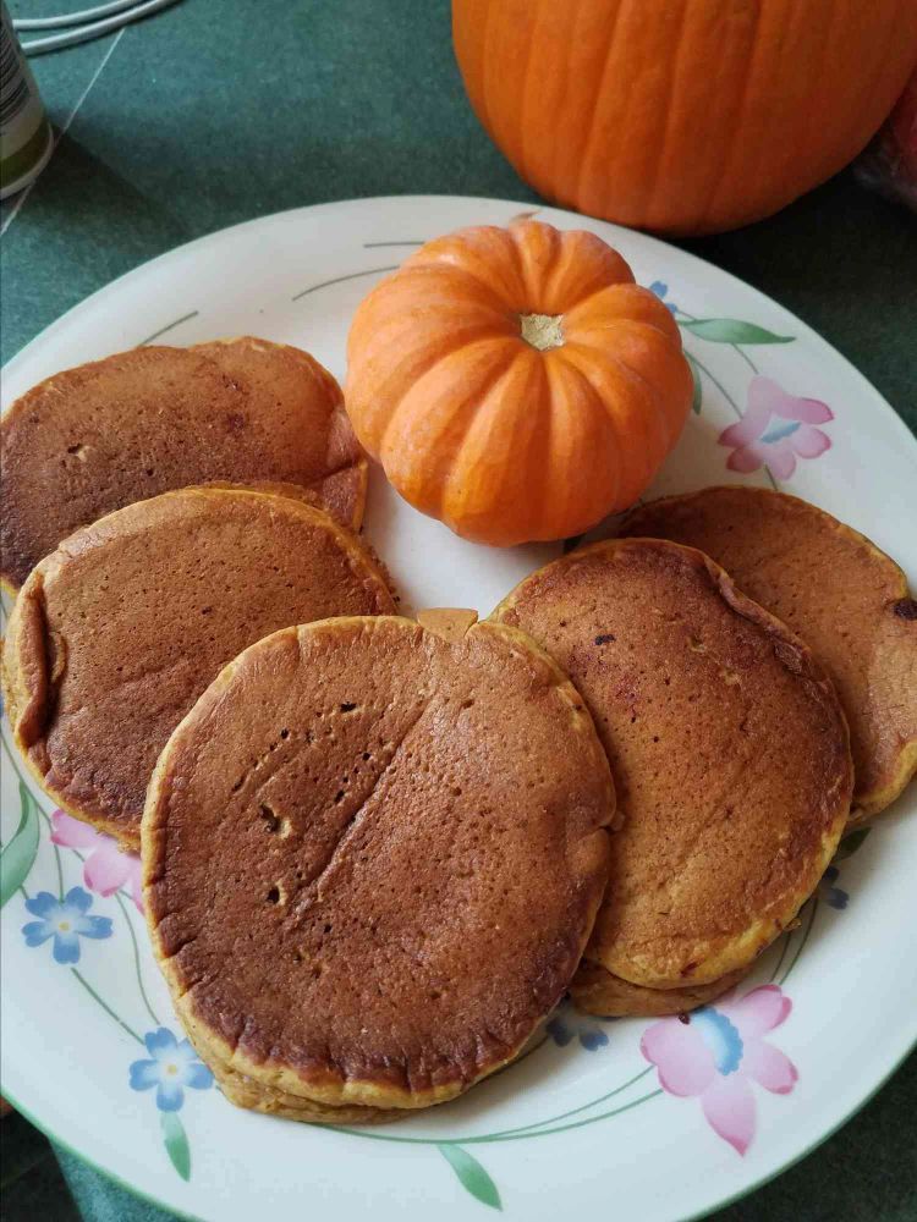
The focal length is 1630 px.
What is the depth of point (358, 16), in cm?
54.4
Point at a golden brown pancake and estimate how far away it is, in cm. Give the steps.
Location: (374, 862)
Edge pixels: (253, 1104), (492, 627)
Apparent size = √((492 − 253)² + (1104 − 627)²) = 534 px
Real size ≈ 12.5 cm
Distance = focal length × real size / apparent size = 1630 × 12.5 / 534 = 38.2 cm
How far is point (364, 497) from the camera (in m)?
0.441
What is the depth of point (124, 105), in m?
0.530
